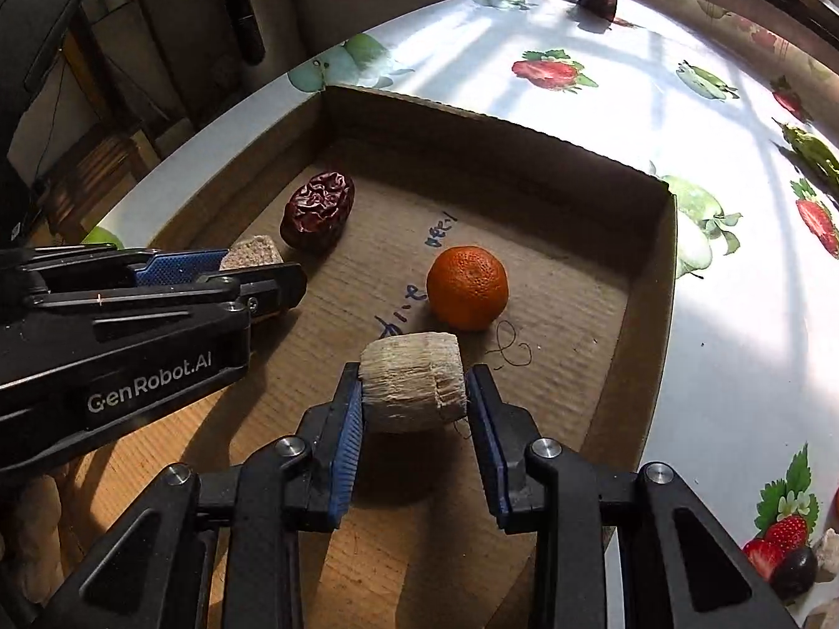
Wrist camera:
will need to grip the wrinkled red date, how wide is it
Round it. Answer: approx. 3 centimeters
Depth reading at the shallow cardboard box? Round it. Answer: approx. 13 centimeters
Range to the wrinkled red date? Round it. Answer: approx. 16 centimeters
